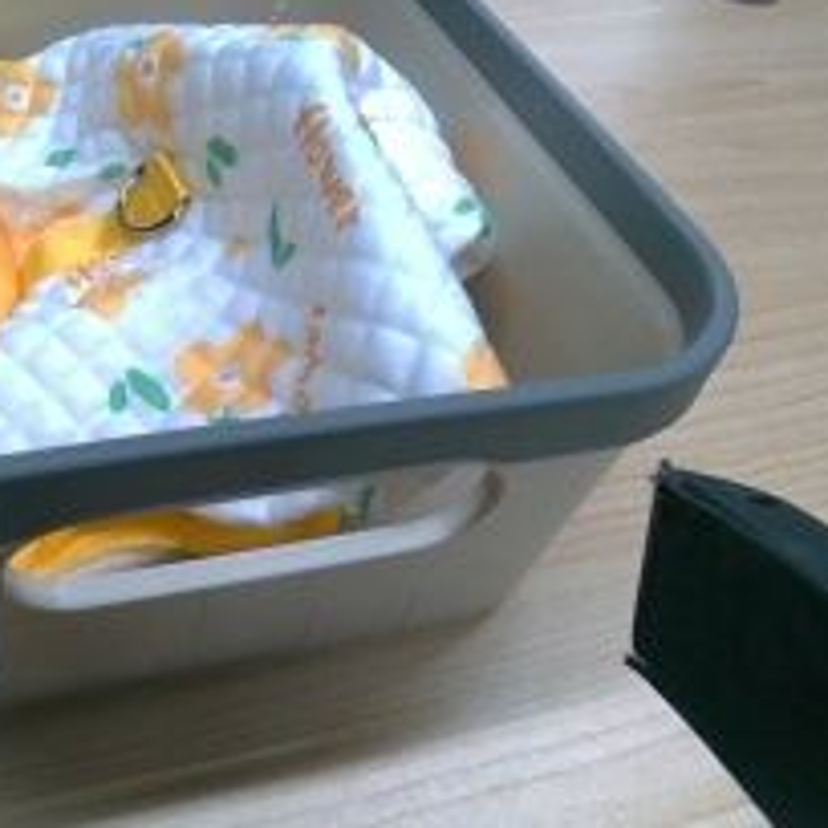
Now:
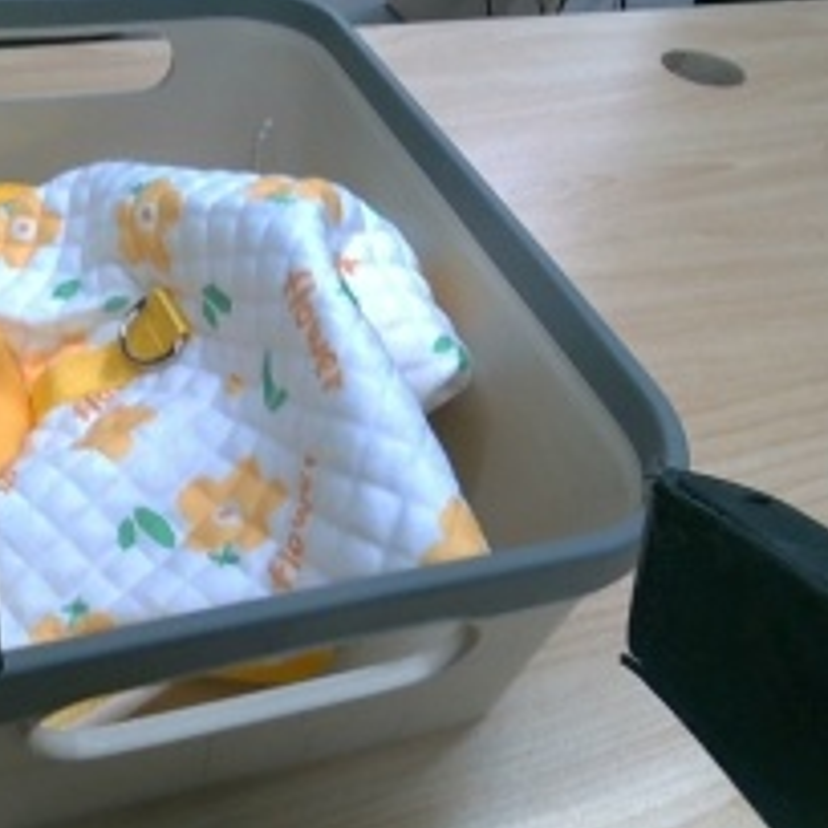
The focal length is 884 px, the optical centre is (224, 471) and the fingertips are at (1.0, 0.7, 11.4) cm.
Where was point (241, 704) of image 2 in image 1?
[239, 561]
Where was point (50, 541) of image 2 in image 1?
[35, 401]
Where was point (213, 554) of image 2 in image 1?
[210, 416]
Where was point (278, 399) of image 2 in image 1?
[286, 253]
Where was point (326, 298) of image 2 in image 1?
[342, 132]
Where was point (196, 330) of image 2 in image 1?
[199, 194]
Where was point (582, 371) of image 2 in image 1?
[621, 232]
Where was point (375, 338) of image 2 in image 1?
[394, 176]
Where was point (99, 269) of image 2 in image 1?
[95, 136]
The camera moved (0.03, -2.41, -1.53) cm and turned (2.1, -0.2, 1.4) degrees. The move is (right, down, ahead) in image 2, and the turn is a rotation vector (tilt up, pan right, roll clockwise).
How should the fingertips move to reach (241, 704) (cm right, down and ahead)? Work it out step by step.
Same point in image 1: (239, 561)
Lens distortion: small
Without the rotation = (239, 561) rotated by (-2.1, 0.2, -1.4) degrees = (245, 593)
Parallax in y = 593 − 704 = -111 px
Pixels from centre = 593 − 471 = 122 px
Depth = (focal length × move down − pixels from centre × move ahead) / parallax = (884 × (-2.41) − 122 × (-1.53)) / (-111) = (-2130.44 − (-186.66)) / (-111) = -1943.78 / (-111) = 17.5 cm
Right of the camera = (x − centre x) × depth / focal length = (241 − 224) × 17.5 / 884 = 0.3 cm
Down from the camera = (y − centre y) × depth / focal length = (704 − 471) × 17.5 / 884 = 4.6 cm
Offset = (right, down, depth) − fingertips = (0.3, 4.6, 17.5) − (1.0, 0.7, 11.4) = (-0.7, 3.9, 6.1) cm
Between the fingers? no
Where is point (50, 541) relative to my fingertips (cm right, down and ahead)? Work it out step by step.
Same point in image 1: (35, 401)
Lens distortion: small
Without the rotation = (35, 401) rotated by (-2.1, 0.2, -1.4) degrees = (37, 438)
Parallax in y = 438 − 541 = -103 px
Pixels from centre = 438 − 471 = -33 px
Depth = (focal length × move down − pixels from centre × move ahead) / parallax = (884 × (-2.41) − (-33) × (-1.53)) / (-103) = (-2130.44 − 50.49) / (-103) = -2180.93 / (-103) = 21.2 cm
Right of the camera = (x − centre x) × depth / focal length = (50 − 224) × 21.2 / 884 = -4.2 cm
Down from the camera = (y − centre y) × depth / focal length = (541 − 471) × 21.2 / 884 = 1.7 cm
Offset = (right, down, depth) − fingertips = (-4.2, 1.7, 21.2) − (1.0, 0.7, 11.4) = (-5.2, 1.0, 9.8) cm
Between the fingers? no
